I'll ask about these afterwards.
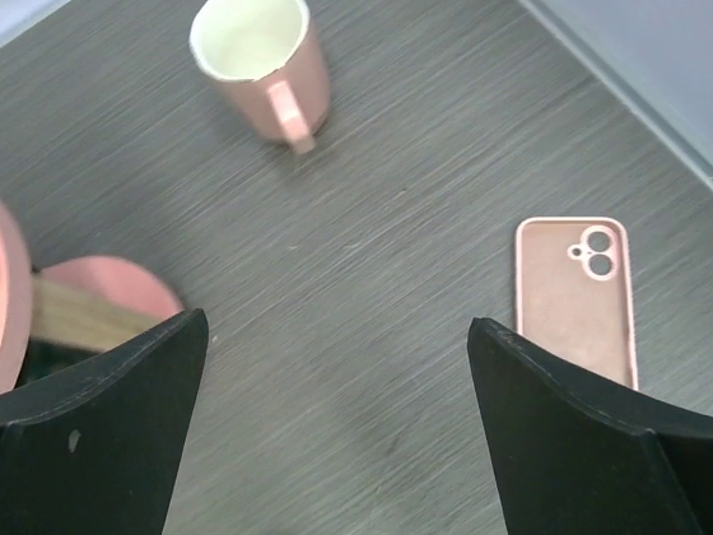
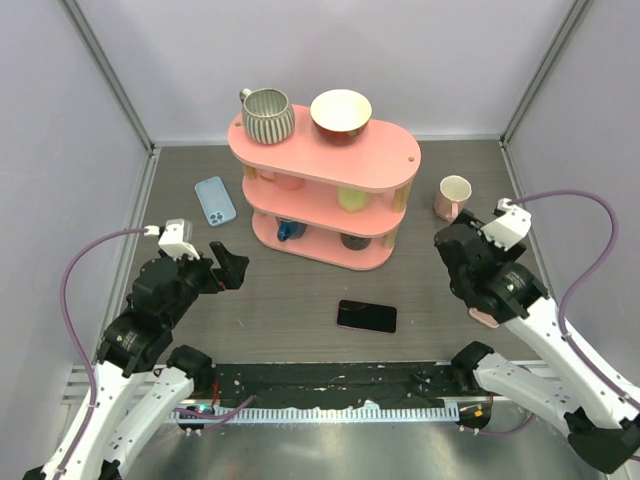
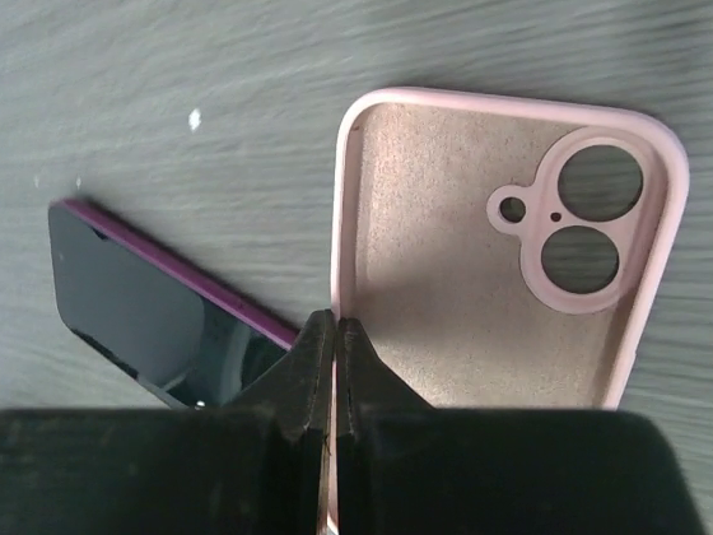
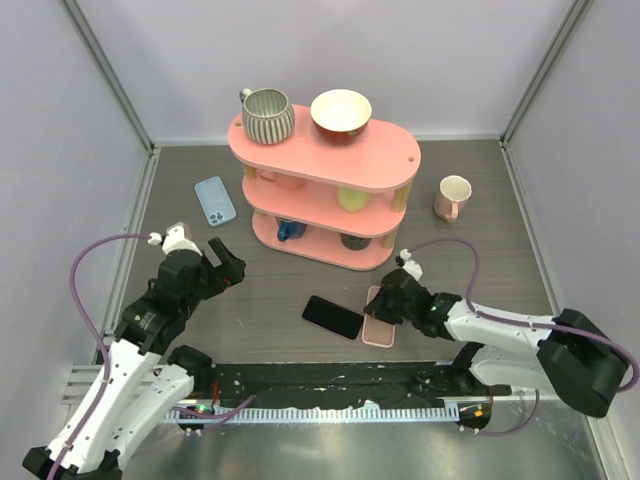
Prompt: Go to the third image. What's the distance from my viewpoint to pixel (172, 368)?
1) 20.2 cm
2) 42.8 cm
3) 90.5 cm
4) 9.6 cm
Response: 1

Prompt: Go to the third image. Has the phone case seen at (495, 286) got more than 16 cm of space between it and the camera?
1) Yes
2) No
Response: 2

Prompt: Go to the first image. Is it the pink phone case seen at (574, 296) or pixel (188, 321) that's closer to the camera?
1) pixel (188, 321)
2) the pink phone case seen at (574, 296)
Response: 1

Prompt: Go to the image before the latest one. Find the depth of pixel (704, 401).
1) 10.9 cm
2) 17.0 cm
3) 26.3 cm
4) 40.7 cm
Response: 1

